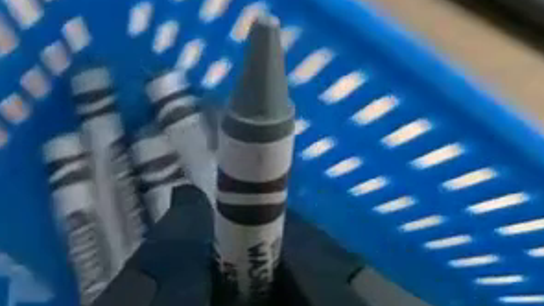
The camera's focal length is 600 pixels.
[INFO] Euclidean distance the grey crayon at <253, 157> to pixel <458, 220> (cm): 7.9
[INFO] range to pixel <176, 260> (cm): 7.5
[INFO] the grey crayon at <253, 157> camera distance (cm): 6.5
[INFO] pixel <176, 260> → pixel <380, 100> length (cm): 5.3
[INFO] pixel <216, 255> camera distance (cm): 7.6
[INFO] distance pixel <128, 155> to pixel <449, 273> (cm): 7.9
[INFO] 3D dist pixel <216, 255> to pixel <295, 78> (cm): 5.1
